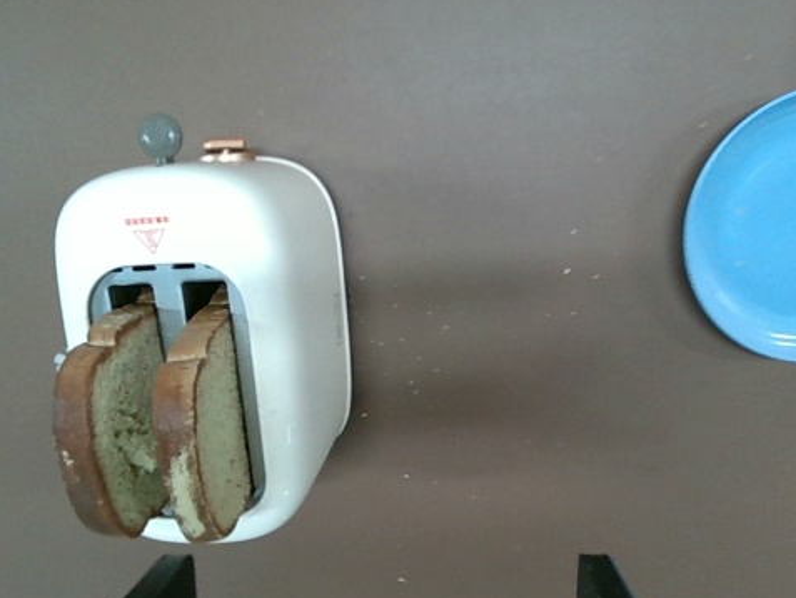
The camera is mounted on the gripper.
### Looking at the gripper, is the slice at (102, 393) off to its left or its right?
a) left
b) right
a

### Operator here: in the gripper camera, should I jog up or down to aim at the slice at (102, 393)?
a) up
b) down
a

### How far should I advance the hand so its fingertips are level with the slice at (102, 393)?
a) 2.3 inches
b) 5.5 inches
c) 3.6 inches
b

